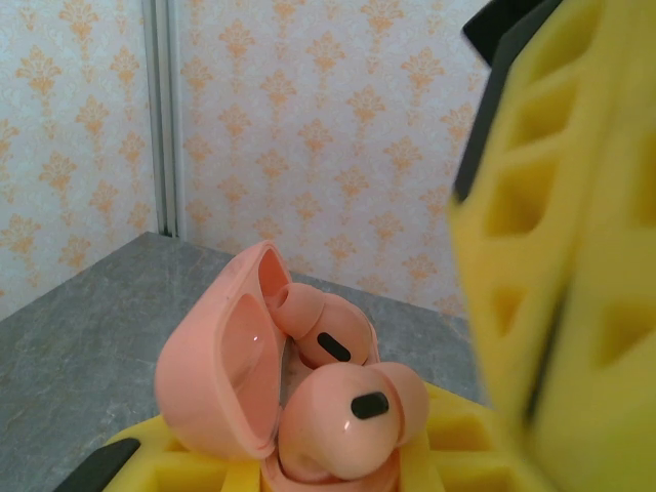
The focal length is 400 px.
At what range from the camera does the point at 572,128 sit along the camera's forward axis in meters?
0.048

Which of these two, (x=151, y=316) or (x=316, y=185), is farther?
(x=316, y=185)

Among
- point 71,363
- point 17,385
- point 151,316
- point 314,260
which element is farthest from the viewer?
point 314,260

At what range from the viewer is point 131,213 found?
69.7cm

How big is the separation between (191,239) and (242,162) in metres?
0.208

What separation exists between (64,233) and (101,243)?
0.079 metres

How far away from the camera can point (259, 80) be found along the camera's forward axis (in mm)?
631

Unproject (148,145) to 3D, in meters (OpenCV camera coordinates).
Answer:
(-0.302, -0.176, 0.693)

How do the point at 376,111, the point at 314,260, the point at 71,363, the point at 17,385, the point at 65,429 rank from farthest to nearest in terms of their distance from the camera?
1. the point at 314,260
2. the point at 376,111
3. the point at 71,363
4. the point at 17,385
5. the point at 65,429

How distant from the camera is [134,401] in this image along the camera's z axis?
430 mm

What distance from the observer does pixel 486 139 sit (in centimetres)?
6.4

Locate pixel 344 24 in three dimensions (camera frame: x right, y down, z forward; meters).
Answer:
(0.031, -0.314, 0.564)

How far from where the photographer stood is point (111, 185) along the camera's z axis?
2.080ft

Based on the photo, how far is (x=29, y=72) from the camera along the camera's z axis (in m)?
0.465

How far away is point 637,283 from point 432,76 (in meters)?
0.595

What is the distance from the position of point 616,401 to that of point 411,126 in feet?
1.998

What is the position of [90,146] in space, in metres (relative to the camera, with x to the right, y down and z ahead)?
(-0.334, -0.145, 0.576)

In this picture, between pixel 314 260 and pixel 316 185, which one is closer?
pixel 316 185

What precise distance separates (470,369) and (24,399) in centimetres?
52.5

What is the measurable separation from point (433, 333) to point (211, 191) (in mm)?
460

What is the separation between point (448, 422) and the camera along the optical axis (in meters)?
0.071

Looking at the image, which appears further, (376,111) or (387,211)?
(387,211)

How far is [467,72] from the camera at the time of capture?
548 mm
